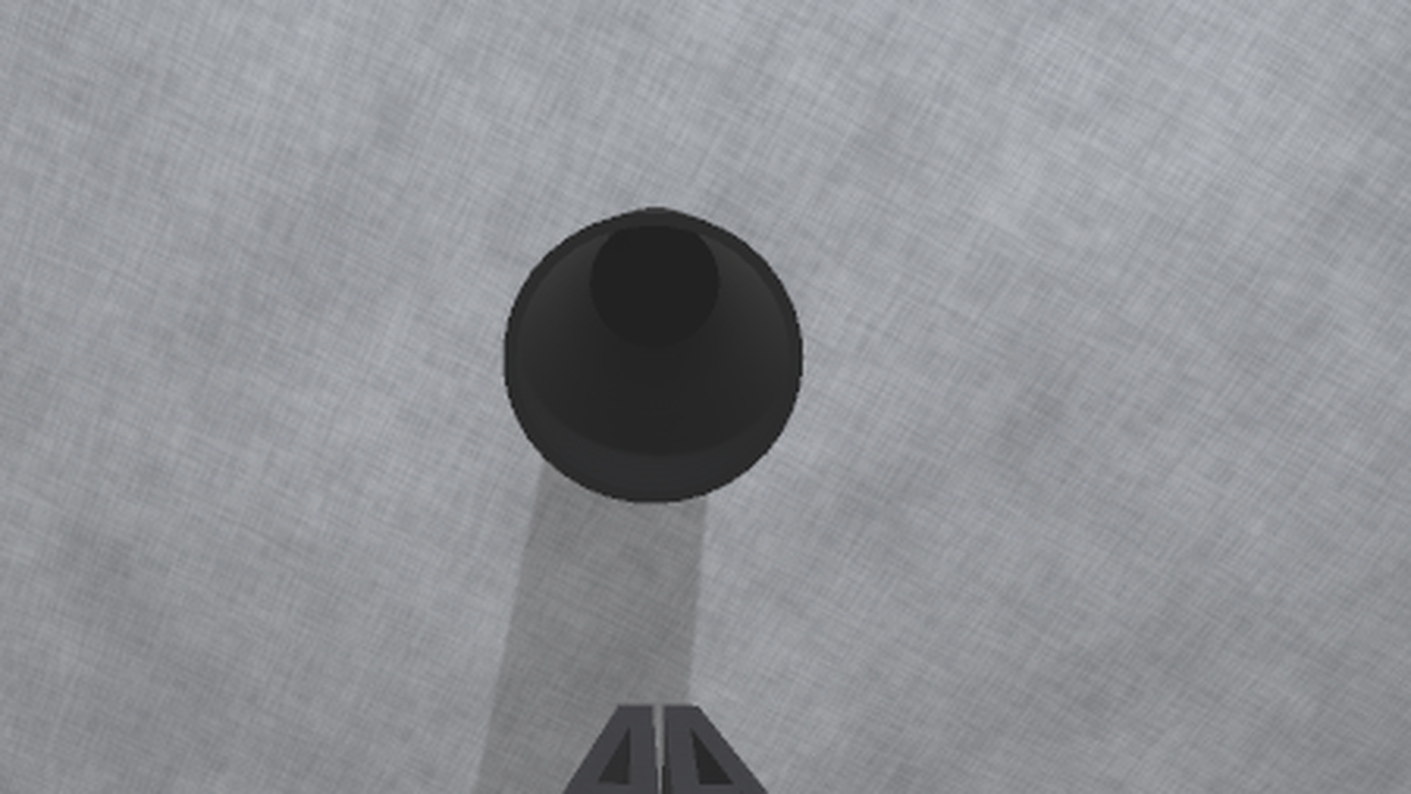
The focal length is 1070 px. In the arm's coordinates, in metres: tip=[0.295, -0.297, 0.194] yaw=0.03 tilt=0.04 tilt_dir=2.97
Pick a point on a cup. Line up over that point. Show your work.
Cup: at (653, 356)
Going straight down, the gripper lands at: (659, 305)
Offset right in the picture: about -0.001 m
Offset up in the picture: about -0.014 m
Picture right, in the arm's axes = (cos(yaw), sin(yaw)) = (cos(0.03), sin(0.03)) = (1.000, 0.030)
Picture up, in the arm's axes = (-sin(yaw), cos(yaw)) = (-0.030, 1.000)
Move = offset right * picture right + offset up * picture up = -0.001 * (1.000, 0.030) + (-0.014) * (-0.030, 1.000) = (-0.001, -0.014) m
Target = tip + move = (0.295, -0.297) + (-0.001, -0.014) = (0.294, -0.311) m
Distance to move = sqrt((-0.001)^2 + (-0.014)^2) = 0.014 m
Lined up already (within 0.02 m)? 0.014 < 0.02, so yes
